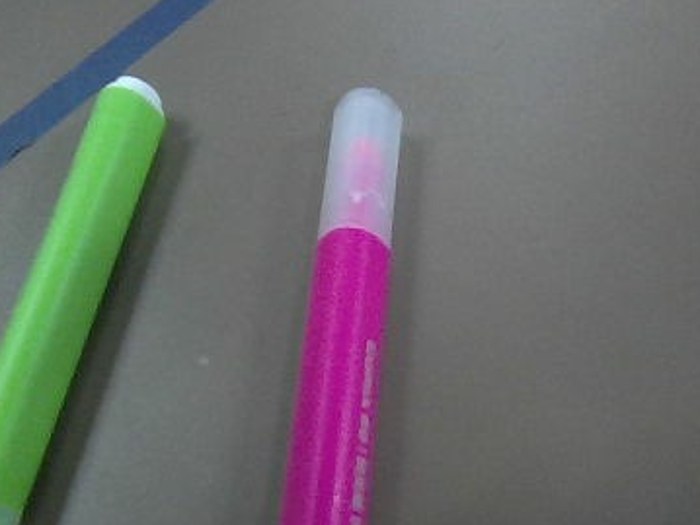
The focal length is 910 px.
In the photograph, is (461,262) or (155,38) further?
(155,38)

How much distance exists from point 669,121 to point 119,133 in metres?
0.122

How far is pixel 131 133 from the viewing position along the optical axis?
20.1cm

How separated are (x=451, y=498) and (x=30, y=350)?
85 mm

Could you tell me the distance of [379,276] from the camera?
0.181 metres

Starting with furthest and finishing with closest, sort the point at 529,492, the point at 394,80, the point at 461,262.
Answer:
the point at 394,80 > the point at 461,262 > the point at 529,492

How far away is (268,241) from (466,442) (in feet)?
0.204

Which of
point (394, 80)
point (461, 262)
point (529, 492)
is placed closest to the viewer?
point (529, 492)

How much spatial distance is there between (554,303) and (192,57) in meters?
0.107

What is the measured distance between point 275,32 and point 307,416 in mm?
106

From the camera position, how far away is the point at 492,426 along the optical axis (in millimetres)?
175

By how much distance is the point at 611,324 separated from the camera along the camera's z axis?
18.4cm

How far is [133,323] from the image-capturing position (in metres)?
0.192

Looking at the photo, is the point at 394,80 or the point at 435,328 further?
the point at 394,80

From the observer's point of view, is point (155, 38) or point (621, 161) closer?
point (621, 161)

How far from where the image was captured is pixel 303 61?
224 mm

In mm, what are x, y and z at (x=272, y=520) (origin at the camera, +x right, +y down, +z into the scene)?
(-15, 49, 169)

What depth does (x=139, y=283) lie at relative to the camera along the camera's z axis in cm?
19.7

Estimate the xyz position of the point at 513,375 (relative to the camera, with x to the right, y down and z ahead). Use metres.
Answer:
(0.033, 0.023, 0.180)

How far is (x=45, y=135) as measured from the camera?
219 millimetres

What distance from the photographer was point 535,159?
0.673 feet

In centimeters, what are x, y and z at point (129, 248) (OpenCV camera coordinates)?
(-4.8, -0.3, 20.1)

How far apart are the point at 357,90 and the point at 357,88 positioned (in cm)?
1.0
